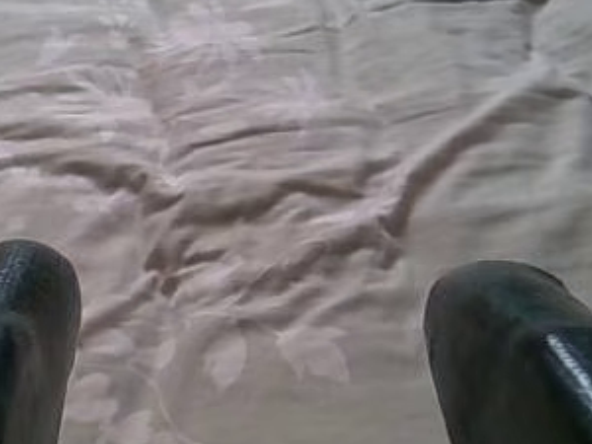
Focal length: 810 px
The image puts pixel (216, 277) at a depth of 42.2 cm.
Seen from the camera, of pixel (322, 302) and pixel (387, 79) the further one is pixel (387, 79).
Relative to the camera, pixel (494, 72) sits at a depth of 55.6 cm.
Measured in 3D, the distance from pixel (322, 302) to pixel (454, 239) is 8.5 cm.
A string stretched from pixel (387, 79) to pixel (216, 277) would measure 20.7 cm.
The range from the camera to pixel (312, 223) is 45.0 cm.
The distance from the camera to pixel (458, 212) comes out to 45.7 cm.
